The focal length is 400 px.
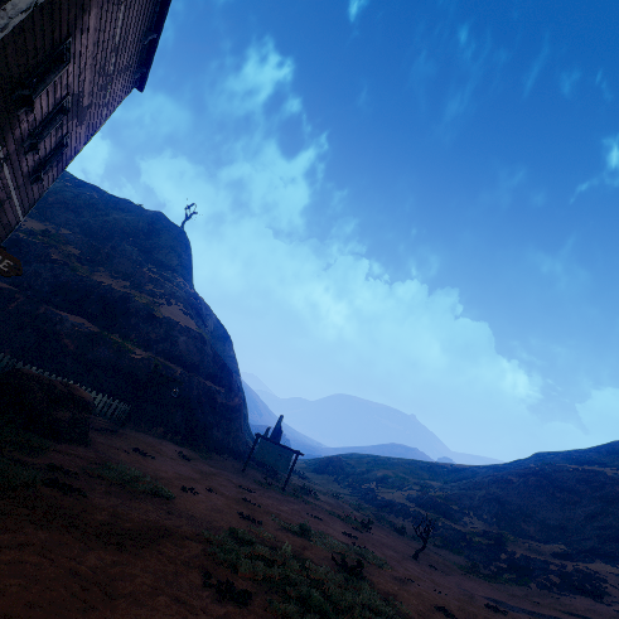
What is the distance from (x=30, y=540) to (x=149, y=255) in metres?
42.5

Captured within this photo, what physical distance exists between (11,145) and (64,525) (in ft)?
23.5

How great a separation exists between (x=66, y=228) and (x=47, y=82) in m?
36.4

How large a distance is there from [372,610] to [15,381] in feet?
35.4

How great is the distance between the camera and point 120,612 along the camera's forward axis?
195 inches

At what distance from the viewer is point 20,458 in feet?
28.8

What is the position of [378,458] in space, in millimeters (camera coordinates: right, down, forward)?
(10807, 22455, 61958)

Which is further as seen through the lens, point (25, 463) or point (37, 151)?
point (37, 151)

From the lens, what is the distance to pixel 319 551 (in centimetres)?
1195

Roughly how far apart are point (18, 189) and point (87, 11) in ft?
16.2

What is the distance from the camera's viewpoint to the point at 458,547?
2696cm

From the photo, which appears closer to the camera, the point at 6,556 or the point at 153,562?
the point at 6,556

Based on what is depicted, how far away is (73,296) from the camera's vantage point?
2692 centimetres

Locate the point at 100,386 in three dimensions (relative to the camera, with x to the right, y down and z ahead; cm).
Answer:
(-1017, 371, 2092)

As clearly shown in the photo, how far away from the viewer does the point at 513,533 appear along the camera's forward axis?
31381 millimetres

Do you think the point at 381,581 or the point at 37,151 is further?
the point at 381,581

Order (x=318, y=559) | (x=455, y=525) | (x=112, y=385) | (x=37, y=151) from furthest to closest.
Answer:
(x=455, y=525) > (x=112, y=385) > (x=318, y=559) > (x=37, y=151)

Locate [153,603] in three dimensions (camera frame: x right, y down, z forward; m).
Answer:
(-1.95, 3.70, 5.49)

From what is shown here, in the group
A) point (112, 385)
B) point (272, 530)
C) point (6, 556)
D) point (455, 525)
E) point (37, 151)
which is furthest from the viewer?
point (455, 525)

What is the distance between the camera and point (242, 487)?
17.8 metres

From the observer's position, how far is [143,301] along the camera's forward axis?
2967 cm

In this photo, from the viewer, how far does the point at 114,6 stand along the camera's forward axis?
8.38 metres

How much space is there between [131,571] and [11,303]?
789 inches
